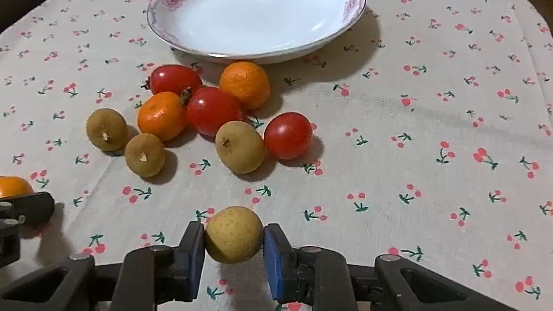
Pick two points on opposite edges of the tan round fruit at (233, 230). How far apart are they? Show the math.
Physical size ≈ 2.3 cm
Opposite edges: (233, 206), (233, 263)
Apparent size = 263 - 206 = 57 px
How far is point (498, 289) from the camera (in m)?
0.147
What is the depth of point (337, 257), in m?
0.092
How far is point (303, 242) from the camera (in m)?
0.188
